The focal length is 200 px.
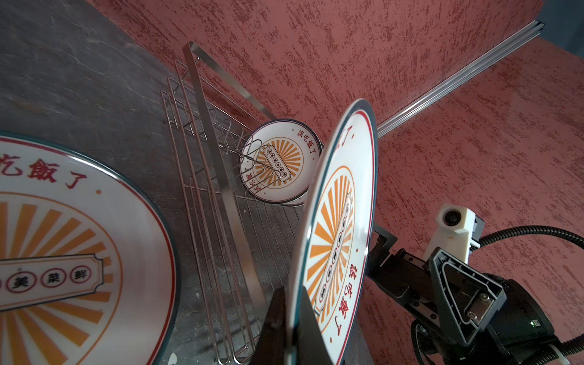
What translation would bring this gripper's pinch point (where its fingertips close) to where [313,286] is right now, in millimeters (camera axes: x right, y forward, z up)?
(15, 28, -8)

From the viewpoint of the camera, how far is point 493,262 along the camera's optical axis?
58.0 cm

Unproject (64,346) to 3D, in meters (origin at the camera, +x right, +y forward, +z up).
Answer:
(-0.146, 0.133, -0.100)

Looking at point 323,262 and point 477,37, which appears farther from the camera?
point 477,37

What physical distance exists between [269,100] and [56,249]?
1.751ft

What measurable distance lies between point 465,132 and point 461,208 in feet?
2.085

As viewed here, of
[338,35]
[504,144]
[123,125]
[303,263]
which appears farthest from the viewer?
[504,144]

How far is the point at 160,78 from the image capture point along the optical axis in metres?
0.390

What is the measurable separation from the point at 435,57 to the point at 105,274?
2.998ft

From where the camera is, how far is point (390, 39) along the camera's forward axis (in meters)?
0.565

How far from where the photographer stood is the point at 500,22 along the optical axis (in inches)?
25.23

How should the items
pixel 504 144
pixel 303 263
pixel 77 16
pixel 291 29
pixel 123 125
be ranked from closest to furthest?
pixel 303 263 → pixel 123 125 → pixel 77 16 → pixel 291 29 → pixel 504 144

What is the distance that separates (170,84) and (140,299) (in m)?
0.375

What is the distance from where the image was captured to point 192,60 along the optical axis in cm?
28.2

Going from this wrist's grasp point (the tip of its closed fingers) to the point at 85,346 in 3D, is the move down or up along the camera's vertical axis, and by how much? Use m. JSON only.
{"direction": "down", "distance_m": 0.055}

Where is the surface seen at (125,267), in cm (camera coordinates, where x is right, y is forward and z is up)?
(-14.6, 18.2, -7.1)

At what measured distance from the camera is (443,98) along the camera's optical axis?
2.584 ft

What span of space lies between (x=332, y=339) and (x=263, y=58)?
0.533 m

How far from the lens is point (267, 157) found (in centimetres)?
44.8

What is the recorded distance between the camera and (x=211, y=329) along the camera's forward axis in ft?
0.747

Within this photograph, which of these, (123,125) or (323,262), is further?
(123,125)

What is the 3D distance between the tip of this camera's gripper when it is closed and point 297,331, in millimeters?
25

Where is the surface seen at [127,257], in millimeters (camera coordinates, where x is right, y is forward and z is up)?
(-149, 188, -65)

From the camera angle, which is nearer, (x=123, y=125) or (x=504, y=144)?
(x=123, y=125)

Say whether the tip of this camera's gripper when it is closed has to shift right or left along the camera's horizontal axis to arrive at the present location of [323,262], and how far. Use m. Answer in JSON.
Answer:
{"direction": "right", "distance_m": 0.023}

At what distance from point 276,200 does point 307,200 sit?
1.092ft

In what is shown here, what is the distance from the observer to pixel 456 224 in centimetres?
25.7
